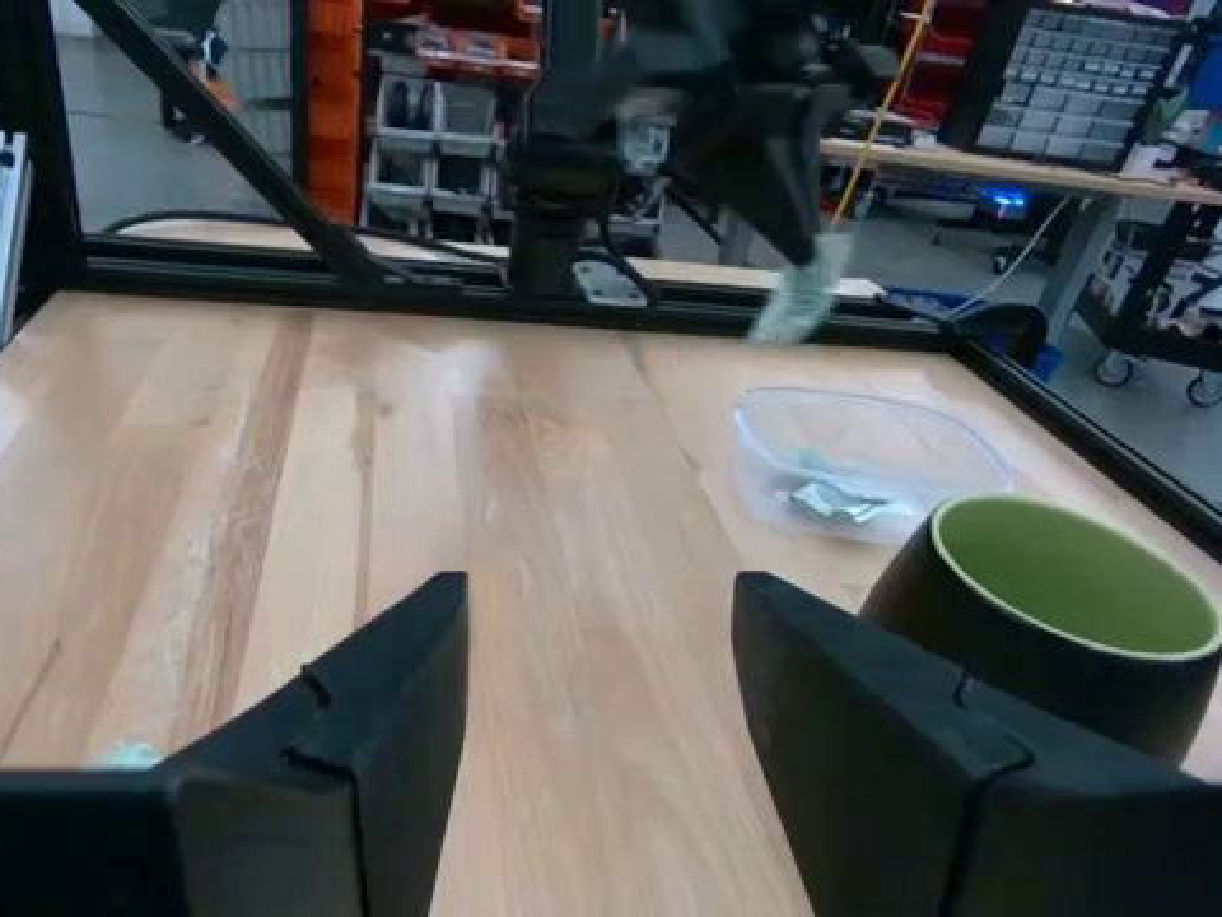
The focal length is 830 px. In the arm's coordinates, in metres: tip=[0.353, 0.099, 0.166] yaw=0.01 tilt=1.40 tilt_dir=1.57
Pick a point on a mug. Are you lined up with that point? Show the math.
Mug: at (1121, 661)
Where the gripper would land if it went straight down: below the image
Error right in the image: about 0.165 m
Error up in the image: about 0.085 m
Image right, in the arm's axes = (cos(yaw), sin(yaw)) = (cos(0.01), sin(0.01)) = (1.000, 0.010)
Image up, in the arm's axes = (-sin(yaw), cos(yaw)) = (-0.010, 1.000)
Move = error right * image right + error up * image up = 0.165 * (1.000, 0.010) + 0.085 * (-0.010, 1.000) = (0.164, 0.087) m
Goal = tip + move = (0.353, 0.099) + (0.164, 0.087) = (0.517, 0.186) m
Length of the move = sqrt(0.164^2 + 0.087^2) = 0.186 m
Lined up (within 0.02 m)? 0.186 >= 0.02, so no
